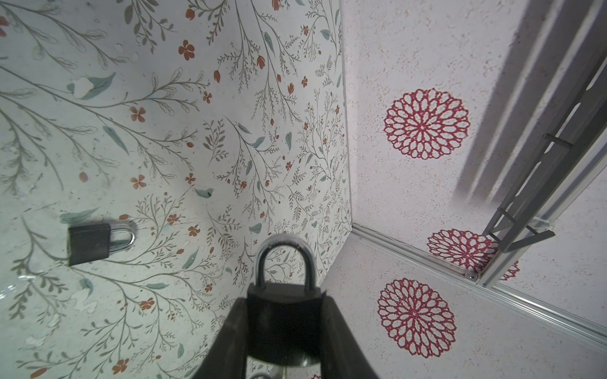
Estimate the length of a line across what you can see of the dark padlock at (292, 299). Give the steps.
Physical size ~ 3.1 cm
Endpoints: (247, 298), (322, 301)
Size in the image = sqrt((322 - 247)**2 + (301 - 298)**2) = 75 px
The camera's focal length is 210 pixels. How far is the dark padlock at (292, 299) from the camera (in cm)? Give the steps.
Distance from the camera = focal length * physical size / size in the image = 210 * 3.1 / 75 = 8.7 cm
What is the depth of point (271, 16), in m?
0.29
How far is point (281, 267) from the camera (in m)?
0.49
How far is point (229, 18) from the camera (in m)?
0.24
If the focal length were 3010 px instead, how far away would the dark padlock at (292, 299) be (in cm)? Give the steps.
Distance from the camera = focal length * physical size / size in the image = 3010 * 3.1 / 75 = 124.4 cm
